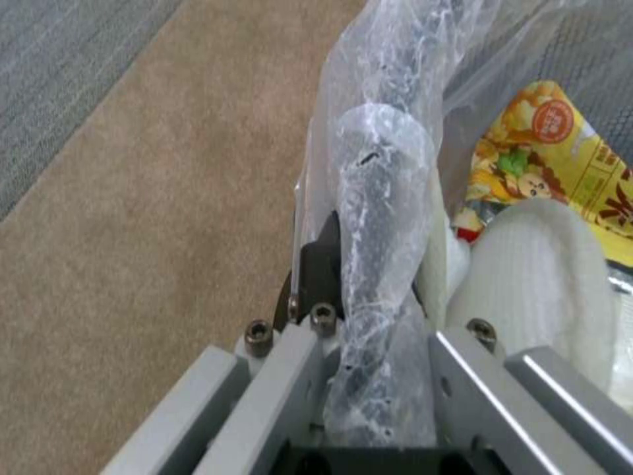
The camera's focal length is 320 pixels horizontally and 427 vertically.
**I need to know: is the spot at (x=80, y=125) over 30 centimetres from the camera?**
yes

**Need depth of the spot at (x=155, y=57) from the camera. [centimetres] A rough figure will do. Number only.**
59

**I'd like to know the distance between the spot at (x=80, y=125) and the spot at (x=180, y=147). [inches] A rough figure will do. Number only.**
6

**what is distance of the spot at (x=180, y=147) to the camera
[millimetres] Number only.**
510

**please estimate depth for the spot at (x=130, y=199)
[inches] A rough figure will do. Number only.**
18

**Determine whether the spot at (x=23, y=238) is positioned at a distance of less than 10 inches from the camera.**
no

